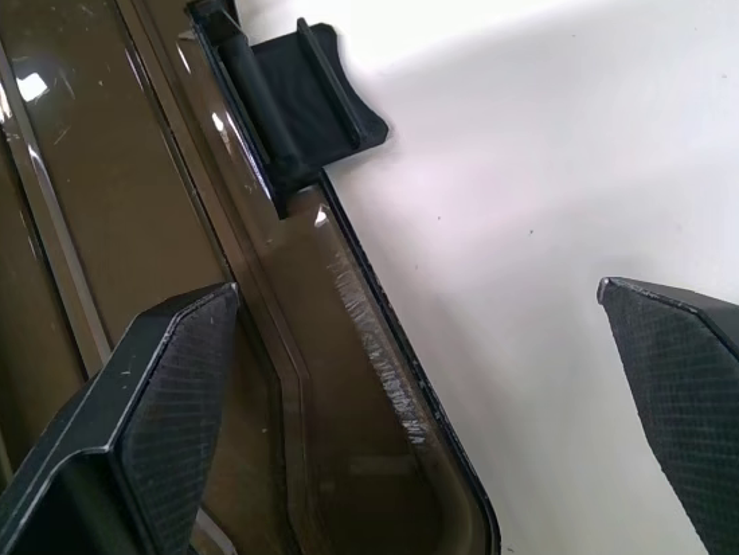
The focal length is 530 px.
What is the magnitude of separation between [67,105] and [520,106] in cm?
10.1

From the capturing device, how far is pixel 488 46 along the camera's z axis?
0.424ft

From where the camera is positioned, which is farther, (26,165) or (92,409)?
(26,165)

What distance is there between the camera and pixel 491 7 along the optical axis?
0.433 feet

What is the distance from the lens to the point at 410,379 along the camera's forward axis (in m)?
0.10

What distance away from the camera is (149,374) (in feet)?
0.21

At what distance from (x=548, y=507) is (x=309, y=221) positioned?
0.07m

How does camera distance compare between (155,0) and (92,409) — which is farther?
(155,0)

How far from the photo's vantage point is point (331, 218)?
0.345 ft

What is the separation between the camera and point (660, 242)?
11.8cm

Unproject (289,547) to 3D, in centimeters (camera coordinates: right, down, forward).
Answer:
(-1.4, 4.6, 9.1)

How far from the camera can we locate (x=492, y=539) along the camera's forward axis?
3.74 inches

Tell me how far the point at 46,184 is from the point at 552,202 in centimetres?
10.8

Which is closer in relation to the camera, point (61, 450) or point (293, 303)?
point (61, 450)

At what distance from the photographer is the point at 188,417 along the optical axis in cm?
7.4

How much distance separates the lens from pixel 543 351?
4.39 inches

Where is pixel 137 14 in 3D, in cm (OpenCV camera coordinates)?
(-5.1, -5.7, 11.1)

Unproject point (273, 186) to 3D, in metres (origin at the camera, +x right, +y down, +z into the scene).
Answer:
(-0.019, -0.018, 0.105)

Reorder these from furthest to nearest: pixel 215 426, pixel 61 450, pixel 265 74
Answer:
pixel 265 74 → pixel 215 426 → pixel 61 450

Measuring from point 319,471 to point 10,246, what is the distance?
0.07 metres

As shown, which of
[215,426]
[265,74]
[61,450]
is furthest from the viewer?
[265,74]

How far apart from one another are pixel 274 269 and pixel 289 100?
39 mm

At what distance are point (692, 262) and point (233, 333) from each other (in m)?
0.10
